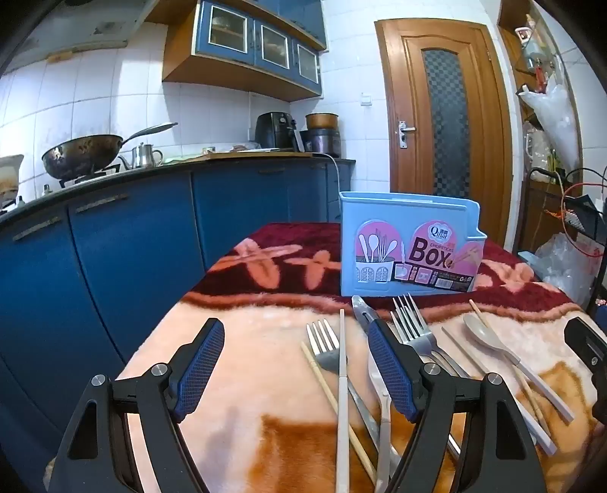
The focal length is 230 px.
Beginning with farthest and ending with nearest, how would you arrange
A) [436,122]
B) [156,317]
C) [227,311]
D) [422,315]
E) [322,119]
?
1. [322,119]
2. [436,122]
3. [156,317]
4. [227,311]
5. [422,315]

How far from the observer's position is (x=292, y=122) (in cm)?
118.5

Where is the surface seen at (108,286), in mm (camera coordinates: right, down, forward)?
(-491, 69, 456)

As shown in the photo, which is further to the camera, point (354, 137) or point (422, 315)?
point (354, 137)

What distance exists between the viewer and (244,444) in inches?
4.19

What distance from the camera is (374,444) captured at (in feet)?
0.332

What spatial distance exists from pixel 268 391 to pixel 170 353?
10.2 cm

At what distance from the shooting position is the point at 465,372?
5.29 inches

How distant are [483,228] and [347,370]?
5.063 feet

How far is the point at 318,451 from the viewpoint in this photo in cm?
10.2

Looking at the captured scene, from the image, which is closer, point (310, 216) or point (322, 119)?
point (310, 216)

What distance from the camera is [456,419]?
0.330ft

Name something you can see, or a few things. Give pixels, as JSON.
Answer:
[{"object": "wok", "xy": [81, 153]}]

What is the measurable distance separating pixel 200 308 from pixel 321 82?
5.941ft

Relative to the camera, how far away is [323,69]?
1336 mm

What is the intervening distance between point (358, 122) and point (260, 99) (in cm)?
70.7

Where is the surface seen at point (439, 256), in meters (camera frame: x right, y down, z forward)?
(0.158, -0.004, 0.230)

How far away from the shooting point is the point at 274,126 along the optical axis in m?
1.123
